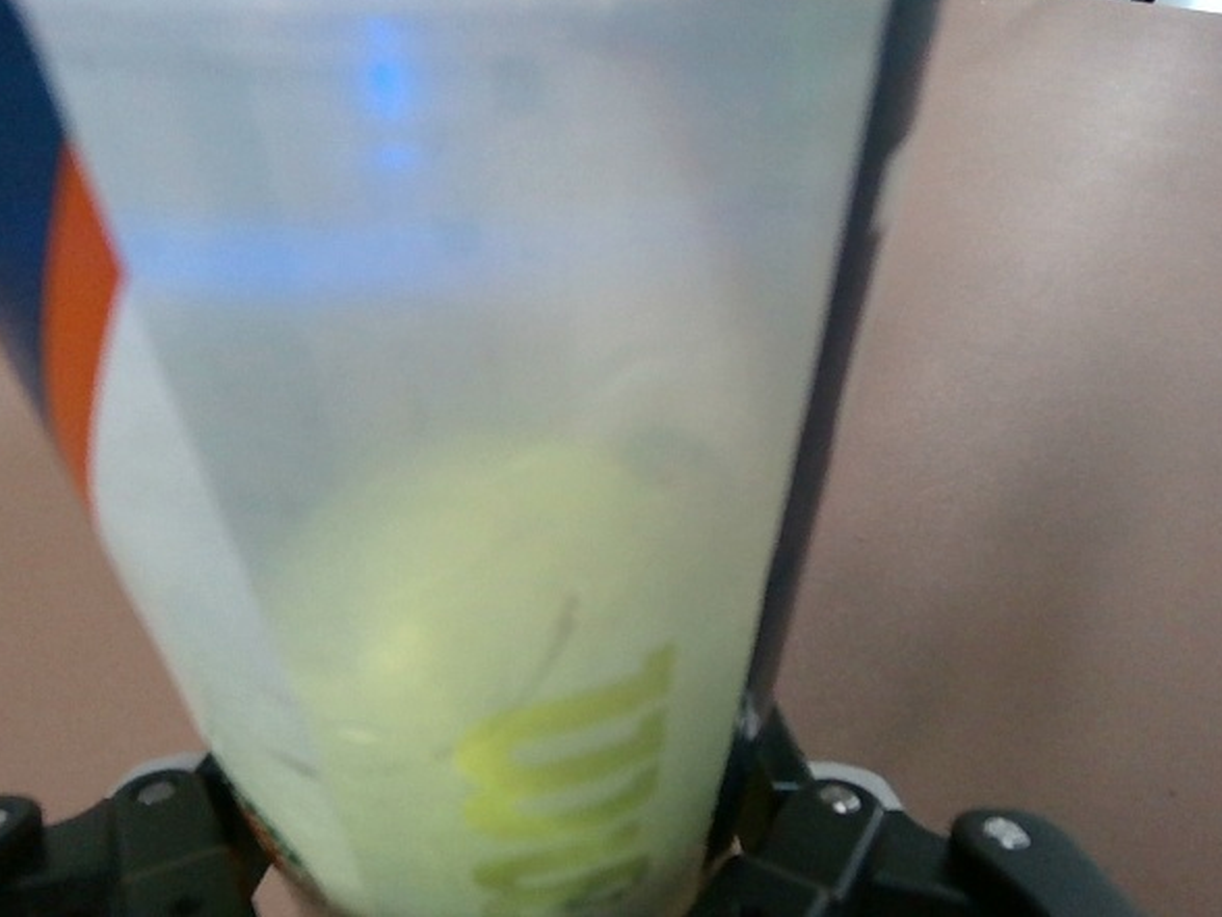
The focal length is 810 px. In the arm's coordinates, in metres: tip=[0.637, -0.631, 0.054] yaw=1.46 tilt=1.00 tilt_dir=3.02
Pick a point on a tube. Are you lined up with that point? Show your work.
Tube: pixel (462, 271)
Spot straight below the gripper: (527, 852)
Error right in the picture ≈ 0.002 m
Error up in the picture ≈ -0.041 m (as if seen from straight overhead; perspective puts the point's pixel above the landing spot)
Picture right, in the arm's axes = (cos(yaw), sin(yaw)) = (cos(1.46), sin(1.46)) = (0.111, 0.994)
Picture up, in the arm's axes = (-sin(yaw), cos(yaw)) = (-0.994, 0.111)
Move = error right × picture right + error up × picture up = 0.002 × (0.111, 0.994) + (-0.041) × (-0.994, 0.111) = (0.041, -0.003) m
Goal = tip + move = (0.637, -0.631) + (0.041, -0.003) = (0.678, -0.634) m
Distance to move = √(0.041² + (-0.003)²) = 0.041 m
Lined up (within 0.02 m)? 0.041 ≥ 0.02, so no
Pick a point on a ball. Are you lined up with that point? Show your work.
Ball: pixel (503, 626)
Spot straight below the gripper: (527, 852)
Error right in the picture ≈ 0.003 m
Error up in the picture ≈ -0.047 m (as if seen from straight overhead; perspective puts the point's pixel above the landing spot)
Picture right, in the arm's axes = (cos(yaw), sin(yaw)) = (cos(1.46), sin(1.46)) = (0.111, 0.994)
Picture up, in the arm's axes = (-sin(yaw), cos(yaw)) = (-0.994, 0.111)
Move = error right × picture right + error up × picture up = 0.003 × (0.111, 0.994) + (-0.047) × (-0.994, 0.111) = (0.047, -0.002) m
Goal = tip + move = (0.637, -0.631) + (0.047, -0.002) = (0.684, -0.633) m
Distance to move = √(0.047² + (-0.002)²) = 0.047 m
Lined up (within 0.02 m)? 0.047 ≥ 0.02, so no
